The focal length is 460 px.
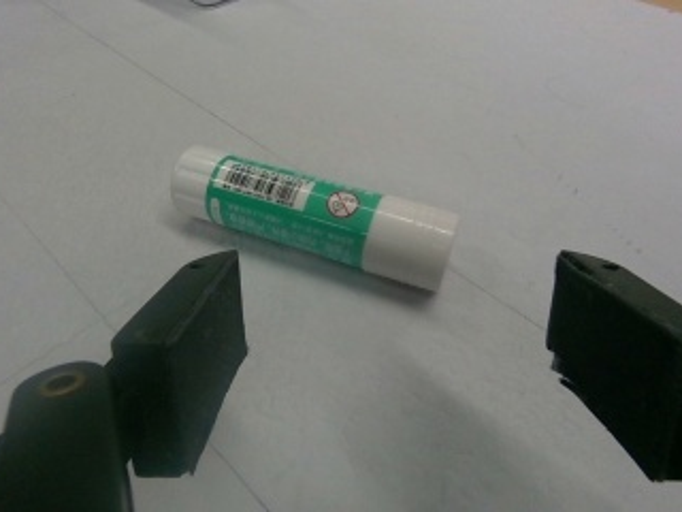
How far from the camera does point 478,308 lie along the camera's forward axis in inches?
6.01

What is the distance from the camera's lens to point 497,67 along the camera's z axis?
0.256 meters

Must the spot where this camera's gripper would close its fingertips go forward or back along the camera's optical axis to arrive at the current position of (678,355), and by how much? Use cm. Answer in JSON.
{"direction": "back", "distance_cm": 4.7}

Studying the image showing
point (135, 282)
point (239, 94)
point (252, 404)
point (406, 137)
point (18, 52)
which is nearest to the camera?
point (252, 404)

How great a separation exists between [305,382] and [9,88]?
0.221 m

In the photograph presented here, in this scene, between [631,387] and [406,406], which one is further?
[406,406]

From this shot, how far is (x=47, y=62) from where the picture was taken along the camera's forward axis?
25.3cm

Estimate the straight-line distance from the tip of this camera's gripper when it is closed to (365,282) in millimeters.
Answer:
47

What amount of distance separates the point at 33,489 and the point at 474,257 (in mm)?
145

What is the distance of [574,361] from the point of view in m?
0.090

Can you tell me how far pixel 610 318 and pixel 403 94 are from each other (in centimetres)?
18.4

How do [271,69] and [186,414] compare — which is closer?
[186,414]

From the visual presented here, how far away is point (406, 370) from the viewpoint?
0.138m

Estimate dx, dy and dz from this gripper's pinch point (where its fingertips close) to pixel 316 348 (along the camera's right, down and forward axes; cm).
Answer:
(-2.0, 2.2, 3.0)

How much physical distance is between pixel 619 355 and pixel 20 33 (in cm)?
34.2

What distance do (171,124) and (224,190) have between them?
0.083 metres

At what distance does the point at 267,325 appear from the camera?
14.7 centimetres

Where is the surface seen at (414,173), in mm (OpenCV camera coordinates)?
(31, -35, 196)

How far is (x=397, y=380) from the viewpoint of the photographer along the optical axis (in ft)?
0.445

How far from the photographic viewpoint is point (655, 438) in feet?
0.231

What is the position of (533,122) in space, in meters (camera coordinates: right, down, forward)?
(0.094, -0.065, 0.223)

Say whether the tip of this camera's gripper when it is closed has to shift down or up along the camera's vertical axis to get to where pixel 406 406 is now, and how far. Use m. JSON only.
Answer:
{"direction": "down", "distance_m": 0.036}

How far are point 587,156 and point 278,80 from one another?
157 millimetres

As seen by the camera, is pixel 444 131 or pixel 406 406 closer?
pixel 406 406

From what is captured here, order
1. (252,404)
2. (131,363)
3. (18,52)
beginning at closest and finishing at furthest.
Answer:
(131,363)
(252,404)
(18,52)

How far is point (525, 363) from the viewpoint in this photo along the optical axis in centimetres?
14.0

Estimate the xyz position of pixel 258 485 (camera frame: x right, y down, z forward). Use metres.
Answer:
(-0.021, 0.058, 0.117)
